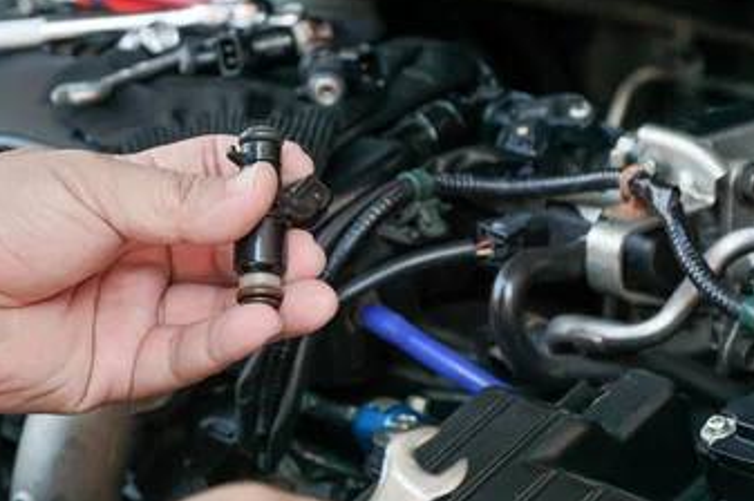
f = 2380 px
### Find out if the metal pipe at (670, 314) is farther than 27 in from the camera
Yes.

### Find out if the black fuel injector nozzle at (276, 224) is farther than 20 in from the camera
Yes.

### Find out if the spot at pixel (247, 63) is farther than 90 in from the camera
No.

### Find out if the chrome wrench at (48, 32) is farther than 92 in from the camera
No.

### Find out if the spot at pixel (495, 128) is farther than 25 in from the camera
Yes.

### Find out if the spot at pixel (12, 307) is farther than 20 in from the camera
Yes.

